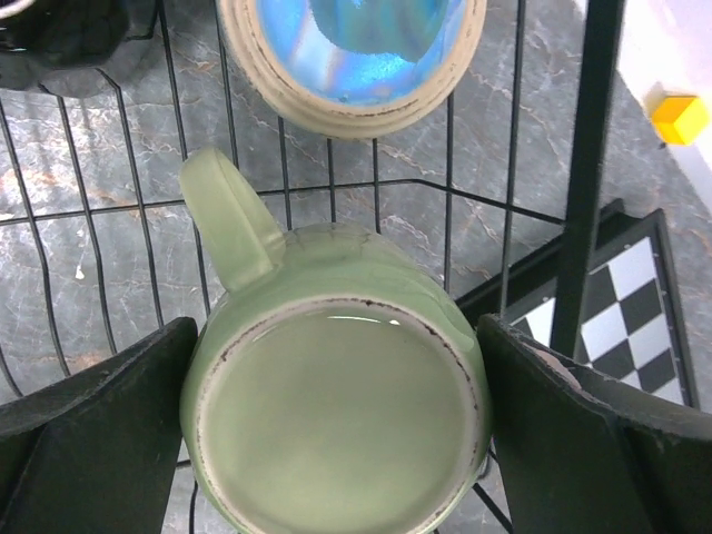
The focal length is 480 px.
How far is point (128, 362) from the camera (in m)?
0.104
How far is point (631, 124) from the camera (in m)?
0.348
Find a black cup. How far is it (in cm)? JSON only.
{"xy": [31, 33], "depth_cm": 12.7}
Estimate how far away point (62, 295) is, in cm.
27.6
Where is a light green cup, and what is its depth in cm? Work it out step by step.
Location: (337, 411)
Edge pixels: (199, 341), (476, 341)
Apparent span = 476 - 199 = 277 px
Actual span ~ 6.6 cm
Distance = focal length * actual span / apparent span = 480 * 6.6 / 277 = 11.4 cm
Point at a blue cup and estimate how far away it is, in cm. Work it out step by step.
Location: (354, 50)
Edge pixels: (243, 68), (465, 68)
Apparent span = 465 - 243 = 222 px
Actual span ~ 7.0 cm
Distance = focal length * actual span / apparent span = 480 * 7.0 / 222 = 15.1 cm
